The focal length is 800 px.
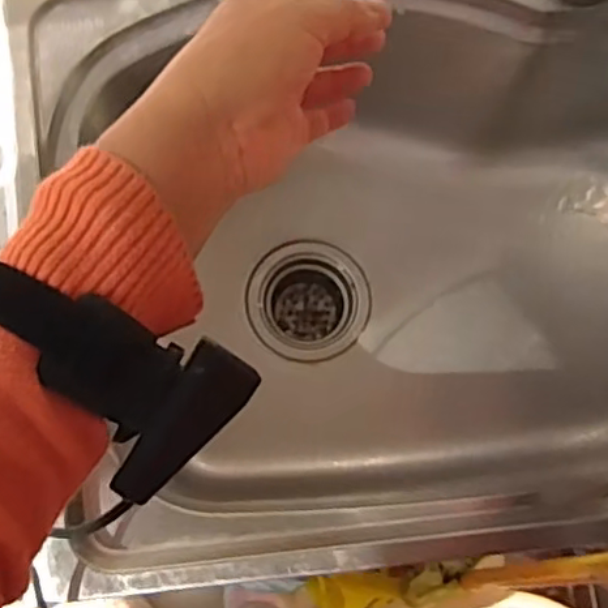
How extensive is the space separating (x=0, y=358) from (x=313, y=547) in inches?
11.51

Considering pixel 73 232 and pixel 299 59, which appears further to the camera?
pixel 299 59

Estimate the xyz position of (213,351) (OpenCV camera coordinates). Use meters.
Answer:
(-0.037, 0.019, 0.309)

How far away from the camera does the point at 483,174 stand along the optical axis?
0.74 meters

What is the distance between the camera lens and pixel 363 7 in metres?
0.35

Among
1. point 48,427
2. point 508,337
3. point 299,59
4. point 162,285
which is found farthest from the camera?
point 508,337

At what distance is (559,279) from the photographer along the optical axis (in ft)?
2.52

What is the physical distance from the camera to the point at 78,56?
54.9 centimetres

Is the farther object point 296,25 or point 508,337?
point 508,337

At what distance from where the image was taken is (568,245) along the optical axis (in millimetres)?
749

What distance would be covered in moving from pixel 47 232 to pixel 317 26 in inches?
5.43

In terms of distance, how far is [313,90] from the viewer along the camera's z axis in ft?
1.38

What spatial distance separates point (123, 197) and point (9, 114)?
0.30 metres

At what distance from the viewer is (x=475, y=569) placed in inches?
46.08

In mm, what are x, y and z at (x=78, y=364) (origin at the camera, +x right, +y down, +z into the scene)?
(-85, 23, 291)

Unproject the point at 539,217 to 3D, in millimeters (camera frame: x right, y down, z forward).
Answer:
(207, -76, 746)

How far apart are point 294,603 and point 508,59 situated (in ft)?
3.02

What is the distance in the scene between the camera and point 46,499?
0.27 meters

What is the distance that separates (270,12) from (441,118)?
426mm

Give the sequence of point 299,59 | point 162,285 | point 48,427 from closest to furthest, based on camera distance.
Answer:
point 48,427, point 162,285, point 299,59

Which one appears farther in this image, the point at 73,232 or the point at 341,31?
the point at 341,31

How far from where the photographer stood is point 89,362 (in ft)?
0.96

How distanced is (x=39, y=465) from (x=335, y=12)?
216 mm
